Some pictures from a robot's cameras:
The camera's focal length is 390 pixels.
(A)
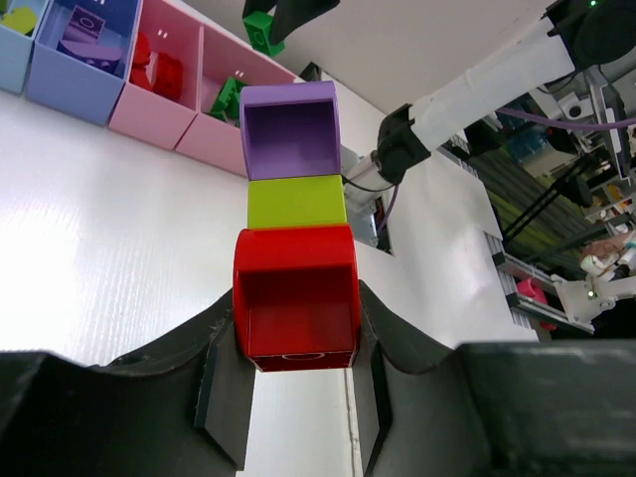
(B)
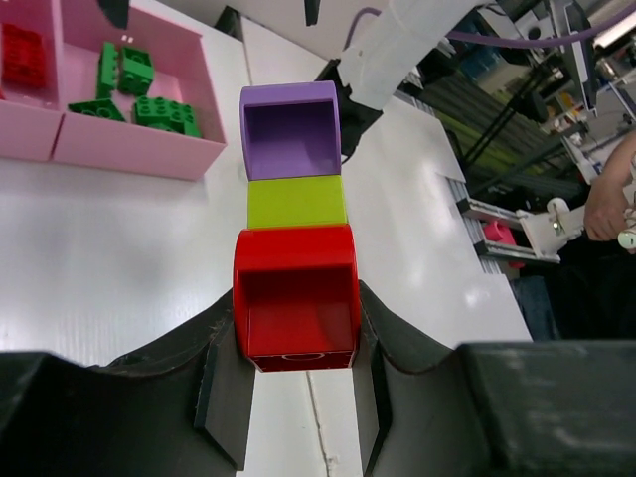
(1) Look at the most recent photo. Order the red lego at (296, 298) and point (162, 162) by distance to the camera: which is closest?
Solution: I'd say the red lego at (296, 298).
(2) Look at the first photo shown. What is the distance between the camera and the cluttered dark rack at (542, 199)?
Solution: Roughly 3008 millimeters.
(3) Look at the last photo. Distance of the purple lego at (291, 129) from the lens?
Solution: Looks like 132 millimeters.
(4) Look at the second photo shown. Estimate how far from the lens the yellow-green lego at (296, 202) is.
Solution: It's 128 millimeters away.
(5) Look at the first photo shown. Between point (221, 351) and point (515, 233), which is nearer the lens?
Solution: Point (221, 351).
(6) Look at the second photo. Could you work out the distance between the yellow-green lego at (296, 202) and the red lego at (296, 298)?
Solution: I get 33 millimeters.
